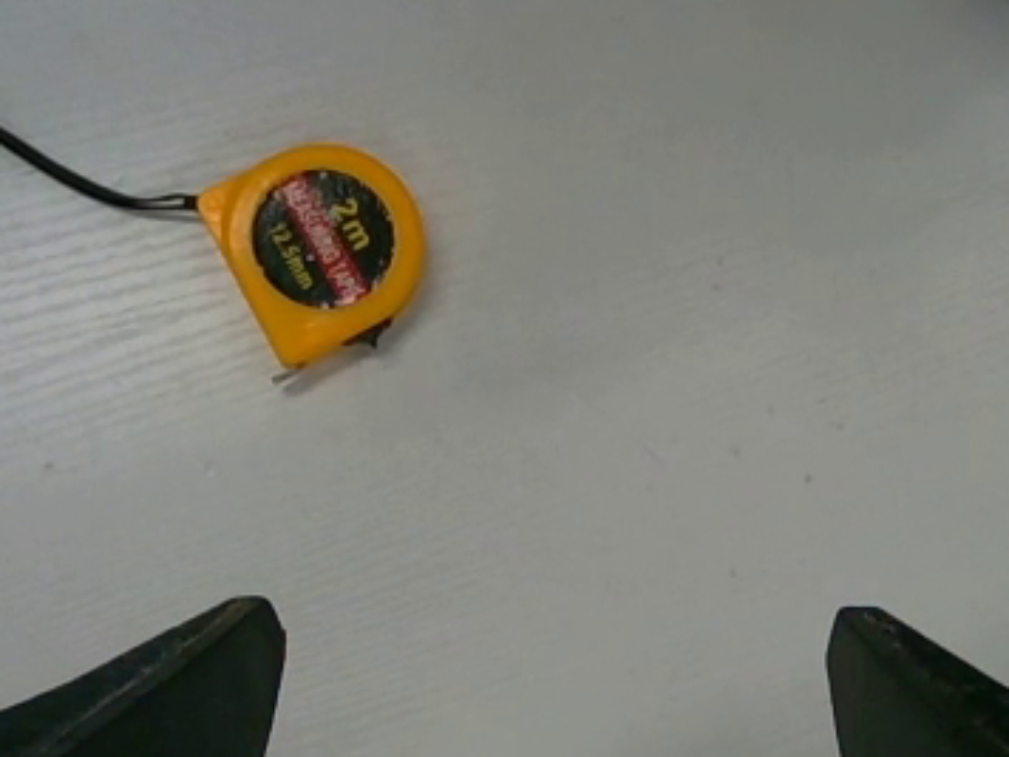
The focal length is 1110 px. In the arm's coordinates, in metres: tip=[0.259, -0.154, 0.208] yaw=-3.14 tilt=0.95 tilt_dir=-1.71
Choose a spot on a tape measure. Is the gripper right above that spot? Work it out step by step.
Tape measure: at (318, 228)
Spot straight below the gripper: (458, 587)
Offset right in the image ≈ -0.042 m
Offset up in the image ≈ 0.102 m
Image right, in the arm's axes = (cos(yaw), sin(yaw)) = (cos(-3.14), sin(-3.14)) = (-1.000, -0.002)
Image up, in the arm's axes = (-sin(yaw), cos(yaw)) = (0.002, -1.000)
Move = offset right × image right + offset up × image up = -0.042 × (-1.000, -0.002) + 0.102 × (0.002, -1.000) = (0.042, -0.102) m
Goal = tip + move = (0.259, -0.154) + (0.042, -0.102) = (0.301, -0.256) m
Distance to move = √(0.042² + (-0.102)²) = 0.110 m
Lined up (within 0.02 m)? 0.110 ≥ 0.02, so no
